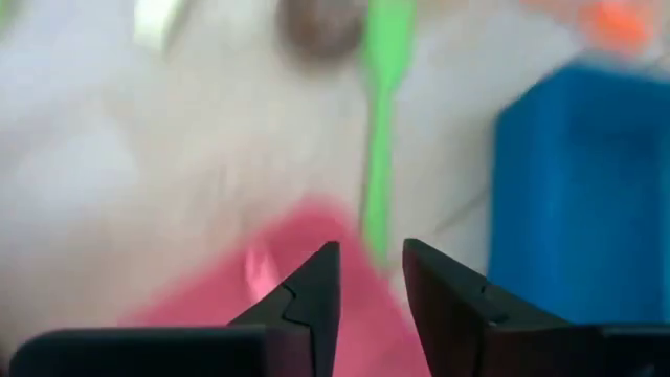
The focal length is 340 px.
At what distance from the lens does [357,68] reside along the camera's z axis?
247 millimetres

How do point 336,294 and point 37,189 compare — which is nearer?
point 336,294

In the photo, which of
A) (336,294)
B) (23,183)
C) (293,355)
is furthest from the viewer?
(23,183)

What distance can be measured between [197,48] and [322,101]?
9.1 cm

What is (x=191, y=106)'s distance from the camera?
222mm

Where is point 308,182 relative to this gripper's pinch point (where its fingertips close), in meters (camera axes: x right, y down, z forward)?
(-0.030, -0.025, 0.125)

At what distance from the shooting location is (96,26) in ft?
0.701

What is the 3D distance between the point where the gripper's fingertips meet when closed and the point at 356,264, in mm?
131

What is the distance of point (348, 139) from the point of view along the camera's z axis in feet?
0.794

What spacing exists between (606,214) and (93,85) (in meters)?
0.394

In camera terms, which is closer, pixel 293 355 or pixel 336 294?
pixel 293 355

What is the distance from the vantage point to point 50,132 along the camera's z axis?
204 millimetres

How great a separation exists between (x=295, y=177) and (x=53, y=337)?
19.9 centimetres

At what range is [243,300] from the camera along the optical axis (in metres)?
0.221

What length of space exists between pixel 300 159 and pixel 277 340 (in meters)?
0.200

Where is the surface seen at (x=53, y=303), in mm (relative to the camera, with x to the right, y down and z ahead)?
(-168, 66, 199)

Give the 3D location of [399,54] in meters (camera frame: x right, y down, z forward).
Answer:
(0.046, -0.102, 0.251)

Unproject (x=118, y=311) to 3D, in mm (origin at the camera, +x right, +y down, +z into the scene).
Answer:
(-134, 73, 205)

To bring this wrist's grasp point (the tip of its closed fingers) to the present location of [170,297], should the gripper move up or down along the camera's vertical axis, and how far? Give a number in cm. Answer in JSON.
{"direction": "down", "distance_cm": 4.8}

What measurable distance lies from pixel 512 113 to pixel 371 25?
0.409 feet

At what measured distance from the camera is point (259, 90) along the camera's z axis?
23.2 centimetres

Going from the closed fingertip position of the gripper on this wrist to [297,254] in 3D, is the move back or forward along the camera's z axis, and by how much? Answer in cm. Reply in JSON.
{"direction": "forward", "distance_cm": 12.0}

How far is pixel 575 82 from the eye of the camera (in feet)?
0.769

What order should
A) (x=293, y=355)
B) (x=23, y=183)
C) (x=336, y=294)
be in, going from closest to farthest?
(x=293, y=355) → (x=336, y=294) → (x=23, y=183)

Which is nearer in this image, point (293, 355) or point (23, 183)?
point (293, 355)

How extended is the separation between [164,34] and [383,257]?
210mm

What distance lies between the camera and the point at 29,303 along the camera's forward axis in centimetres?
19.6
